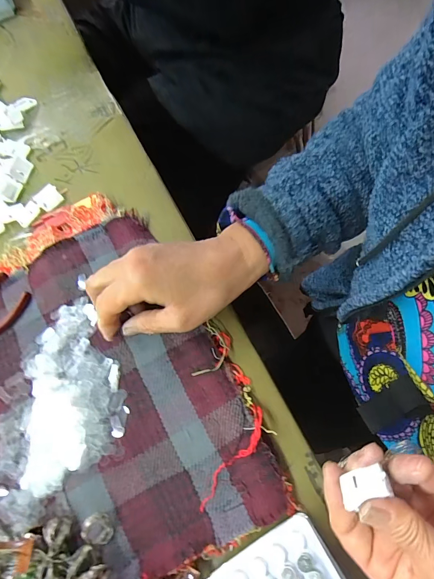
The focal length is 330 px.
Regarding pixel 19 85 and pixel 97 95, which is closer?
pixel 97 95

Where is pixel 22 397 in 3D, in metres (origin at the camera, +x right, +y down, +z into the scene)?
(-0.169, 0.101, 0.314)

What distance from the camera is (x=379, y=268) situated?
0.24 metres

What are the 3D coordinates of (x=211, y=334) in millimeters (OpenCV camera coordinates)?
(-2, 46, 307)

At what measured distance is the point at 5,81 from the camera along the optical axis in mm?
564

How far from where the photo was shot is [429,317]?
214 mm

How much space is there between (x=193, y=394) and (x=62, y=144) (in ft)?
1.21

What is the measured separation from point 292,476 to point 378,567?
0.09 m

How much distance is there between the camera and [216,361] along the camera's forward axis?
0.939 ft

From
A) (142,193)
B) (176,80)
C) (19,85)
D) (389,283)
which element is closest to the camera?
(389,283)

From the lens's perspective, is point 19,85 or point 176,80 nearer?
point 19,85

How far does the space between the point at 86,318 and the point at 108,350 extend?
1.63 inches

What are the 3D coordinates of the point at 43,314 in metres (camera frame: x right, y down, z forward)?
(-0.161, 0.030, 0.346)

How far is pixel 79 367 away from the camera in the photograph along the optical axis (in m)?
0.31

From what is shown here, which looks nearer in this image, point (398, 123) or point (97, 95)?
point (398, 123)

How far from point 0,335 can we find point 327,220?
1.058 ft

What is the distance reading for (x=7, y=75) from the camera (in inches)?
22.30

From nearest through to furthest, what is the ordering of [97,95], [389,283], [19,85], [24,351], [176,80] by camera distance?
1. [389,283]
2. [24,351]
3. [97,95]
4. [19,85]
5. [176,80]

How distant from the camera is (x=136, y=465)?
26.7 cm

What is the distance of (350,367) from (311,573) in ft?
0.74

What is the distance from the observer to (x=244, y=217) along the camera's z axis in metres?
0.29

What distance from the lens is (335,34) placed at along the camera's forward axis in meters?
0.67

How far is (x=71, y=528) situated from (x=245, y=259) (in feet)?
0.83
